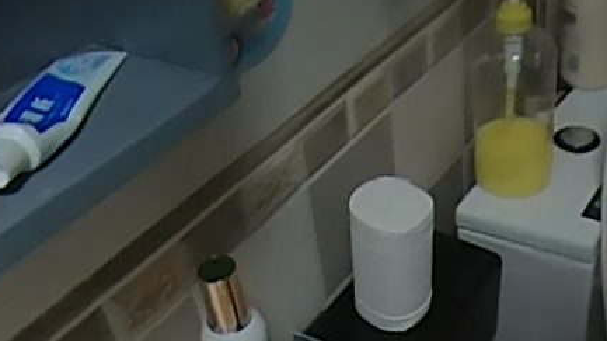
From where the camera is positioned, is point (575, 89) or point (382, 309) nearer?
point (382, 309)

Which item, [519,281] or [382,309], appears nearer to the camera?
[382,309]

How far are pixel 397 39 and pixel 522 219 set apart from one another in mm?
262

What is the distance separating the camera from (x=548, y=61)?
85.3 centimetres

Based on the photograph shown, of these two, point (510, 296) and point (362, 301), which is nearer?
point (362, 301)

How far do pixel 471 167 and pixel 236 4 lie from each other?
0.558m

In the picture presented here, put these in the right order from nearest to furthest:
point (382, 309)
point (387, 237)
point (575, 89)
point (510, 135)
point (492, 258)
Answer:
point (387, 237), point (382, 309), point (492, 258), point (510, 135), point (575, 89)

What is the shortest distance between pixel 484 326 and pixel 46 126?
2.240ft

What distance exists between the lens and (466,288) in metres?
0.880

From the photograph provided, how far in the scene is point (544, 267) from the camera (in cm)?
85.5

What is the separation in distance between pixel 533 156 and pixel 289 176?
42.5 centimetres

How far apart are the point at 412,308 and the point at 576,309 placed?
0.245 metres

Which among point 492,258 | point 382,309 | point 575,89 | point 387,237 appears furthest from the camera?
point 575,89

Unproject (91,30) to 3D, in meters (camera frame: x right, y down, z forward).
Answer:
(-0.119, -0.079, 0.445)

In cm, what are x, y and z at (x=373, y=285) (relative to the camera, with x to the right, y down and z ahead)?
(6.8, 11.1, 75.0)

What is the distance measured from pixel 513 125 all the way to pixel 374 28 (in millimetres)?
229

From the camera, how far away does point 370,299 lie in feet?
2.485

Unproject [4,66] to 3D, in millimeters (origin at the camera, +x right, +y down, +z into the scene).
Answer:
(-162, -56, 432)

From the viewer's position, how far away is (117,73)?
422mm

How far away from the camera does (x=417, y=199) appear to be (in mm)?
706

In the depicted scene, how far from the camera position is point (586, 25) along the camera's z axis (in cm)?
104.8

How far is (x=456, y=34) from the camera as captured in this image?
923mm

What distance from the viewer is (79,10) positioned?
1.440 ft
